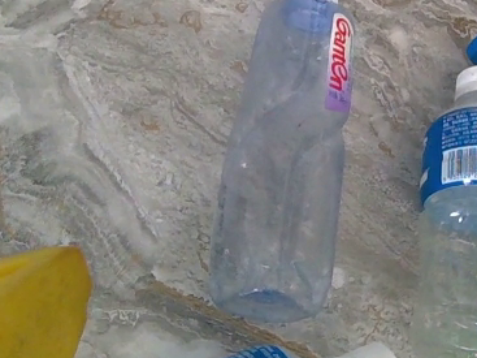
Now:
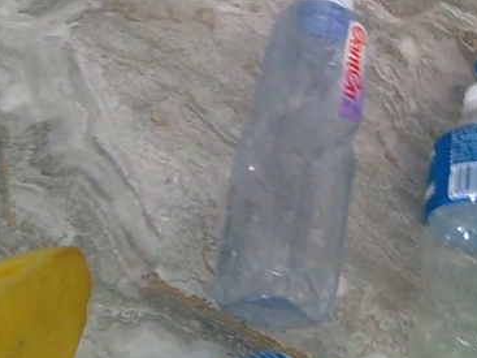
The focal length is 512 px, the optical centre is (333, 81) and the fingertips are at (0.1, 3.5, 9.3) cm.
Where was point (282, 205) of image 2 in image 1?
[274, 200]
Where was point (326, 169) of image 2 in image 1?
[315, 162]
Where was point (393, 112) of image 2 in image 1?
[385, 103]
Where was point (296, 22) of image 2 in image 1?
[281, 18]
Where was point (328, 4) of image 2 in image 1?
out of view
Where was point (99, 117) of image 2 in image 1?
[89, 125]
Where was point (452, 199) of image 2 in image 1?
[446, 185]
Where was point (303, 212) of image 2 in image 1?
[292, 205]
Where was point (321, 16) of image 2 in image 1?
[305, 10]
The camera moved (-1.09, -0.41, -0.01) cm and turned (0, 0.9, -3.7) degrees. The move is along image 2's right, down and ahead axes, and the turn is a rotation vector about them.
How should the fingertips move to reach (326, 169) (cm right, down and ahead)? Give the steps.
Same point in image 1: (315, 162)
Lens distortion: small
With the camera's turn undone = (315, 162) rotated by (0, -0.9, 3.7) degrees = (302, 160)
Parallax in x = 302 - 326 = -24 px
Pixels from centre = 302 - 333 = -31 px
Depth = (focal length * move right - pixels from centre * move ahead) / parallax = (512 * (-1.09) - (-31) * (-0.01)) / (-24) = (-558.08 - 0.31) / (-24) = -558.39 / (-24) = 23.3 cm
Right of the camera = (x - centre x) * depth / focal length = (326 - 333) * 23.3 / 512 = -0.3 cm
Down from the camera = (y - centre y) * depth / focal length = (169 - 81) * 23.3 / 512 = 4.0 cm
From the fingertips = (right, down, depth) - fingertips = (-0.3, 4.0, 23.3) - (0.1, 3.5, 9.3) = (-0.4, 0.5, 14.0) cm
Would closing now pinch that exact spot? no
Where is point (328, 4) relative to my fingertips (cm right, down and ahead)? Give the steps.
Same point in image 1: out of view, so can't triangulate
Estimated depth ~ 28.0 cm
Right of the camera = (x - centre x) * depth / focal length = (328 - 333) * 28.0 / 512 = -0.3 cm
Down from the camera = (y - centre y) * depth / focal length = (4 - 81) * 28.0 / 512 = -4.2 cm
From the fingertips = (right, down, depth) - fingertips = (-0.3, -4.2, 28.0) - (0.1, 3.5, 9.3) = (-0.4, -7.7, 18.7) cm
Would closing now pinch that exact spot? no
